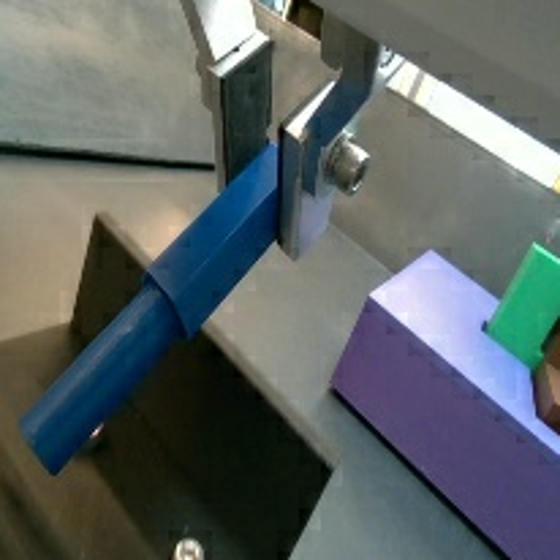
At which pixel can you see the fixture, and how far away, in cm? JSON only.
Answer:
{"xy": [235, 477], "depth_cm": 14.7}

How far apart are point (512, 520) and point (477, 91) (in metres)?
0.21

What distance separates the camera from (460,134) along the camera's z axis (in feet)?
1.68

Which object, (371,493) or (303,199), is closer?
(303,199)

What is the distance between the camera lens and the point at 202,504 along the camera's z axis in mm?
151

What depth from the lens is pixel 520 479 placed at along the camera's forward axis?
22.2 centimetres

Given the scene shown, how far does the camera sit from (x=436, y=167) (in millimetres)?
521

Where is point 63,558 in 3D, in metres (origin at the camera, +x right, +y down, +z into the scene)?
(-0.061, 0.059, 0.114)

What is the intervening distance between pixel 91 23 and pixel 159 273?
31.5cm

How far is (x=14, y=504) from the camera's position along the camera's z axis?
11.7cm

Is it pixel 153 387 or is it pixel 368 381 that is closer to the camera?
pixel 153 387

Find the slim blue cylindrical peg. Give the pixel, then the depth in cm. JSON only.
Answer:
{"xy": [159, 327], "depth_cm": 12.3}

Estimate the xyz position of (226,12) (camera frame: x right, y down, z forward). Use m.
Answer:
(-0.016, -0.059, 0.125)

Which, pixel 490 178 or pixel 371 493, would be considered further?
pixel 490 178

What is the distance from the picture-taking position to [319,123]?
4.60 inches

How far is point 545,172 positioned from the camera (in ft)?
1.88

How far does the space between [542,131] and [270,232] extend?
88mm

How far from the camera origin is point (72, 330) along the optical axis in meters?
0.18
